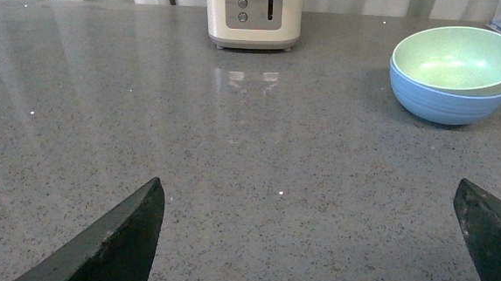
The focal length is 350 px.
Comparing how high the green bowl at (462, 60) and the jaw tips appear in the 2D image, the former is higher.
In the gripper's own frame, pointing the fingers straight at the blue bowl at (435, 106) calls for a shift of 0.17 m to the right and 0.11 m down.
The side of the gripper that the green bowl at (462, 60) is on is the right.
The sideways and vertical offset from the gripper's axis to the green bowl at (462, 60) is 0.23 m to the right and 0.09 m down.
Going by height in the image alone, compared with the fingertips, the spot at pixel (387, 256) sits lower.
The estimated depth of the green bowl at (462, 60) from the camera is 0.44 m.
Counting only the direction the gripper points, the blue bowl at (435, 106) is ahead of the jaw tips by 0.25 m.
